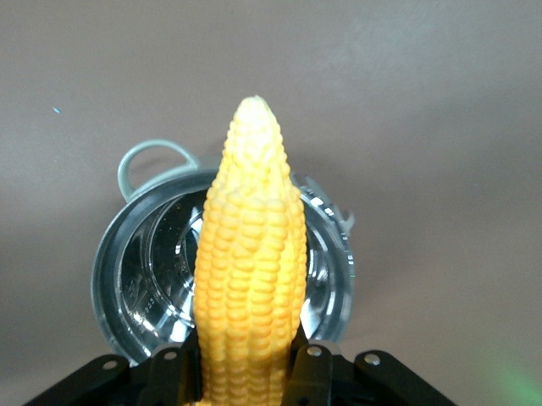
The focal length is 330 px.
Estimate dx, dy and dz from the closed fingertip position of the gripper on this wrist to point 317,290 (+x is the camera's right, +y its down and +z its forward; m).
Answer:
(0.054, 0.024, 0.156)

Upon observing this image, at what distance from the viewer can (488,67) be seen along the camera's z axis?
1.230ft

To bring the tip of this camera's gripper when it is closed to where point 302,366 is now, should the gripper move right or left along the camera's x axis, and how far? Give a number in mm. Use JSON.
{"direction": "right", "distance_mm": 20}

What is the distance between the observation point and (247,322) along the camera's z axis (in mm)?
112

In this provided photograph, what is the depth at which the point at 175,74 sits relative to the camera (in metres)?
0.37

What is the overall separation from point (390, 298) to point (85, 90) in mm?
458

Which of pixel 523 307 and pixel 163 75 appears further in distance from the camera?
pixel 523 307

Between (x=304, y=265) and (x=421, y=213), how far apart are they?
0.34 m

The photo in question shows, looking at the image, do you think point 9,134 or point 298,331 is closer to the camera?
point 298,331

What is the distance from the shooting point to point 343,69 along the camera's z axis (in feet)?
1.22

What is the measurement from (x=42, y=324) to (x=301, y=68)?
0.47m

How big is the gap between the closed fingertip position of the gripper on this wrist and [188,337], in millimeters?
40

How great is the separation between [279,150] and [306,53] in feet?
0.95

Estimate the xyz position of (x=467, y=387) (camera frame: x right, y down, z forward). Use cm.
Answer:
(28.8, 27.1, 47.9)

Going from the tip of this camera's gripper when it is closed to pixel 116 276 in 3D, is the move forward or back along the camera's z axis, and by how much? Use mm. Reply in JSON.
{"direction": "forward", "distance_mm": 135}

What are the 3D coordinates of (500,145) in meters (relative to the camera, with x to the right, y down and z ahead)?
(0.278, -0.072, 0.397)

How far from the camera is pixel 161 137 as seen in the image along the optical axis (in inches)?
15.06

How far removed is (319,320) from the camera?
1.046ft

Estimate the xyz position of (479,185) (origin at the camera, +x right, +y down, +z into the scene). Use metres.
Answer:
(0.259, -0.023, 0.408)

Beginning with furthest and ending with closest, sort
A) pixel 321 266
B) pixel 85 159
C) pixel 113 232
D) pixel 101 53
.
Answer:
pixel 85 159 → pixel 101 53 → pixel 321 266 → pixel 113 232

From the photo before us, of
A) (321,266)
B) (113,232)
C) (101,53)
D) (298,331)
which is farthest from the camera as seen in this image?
(101,53)

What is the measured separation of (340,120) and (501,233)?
0.858 feet

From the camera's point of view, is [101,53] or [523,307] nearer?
[101,53]

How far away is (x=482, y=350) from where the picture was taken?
18.35 inches

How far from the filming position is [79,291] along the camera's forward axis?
0.42 meters

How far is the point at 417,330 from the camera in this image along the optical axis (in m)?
0.46
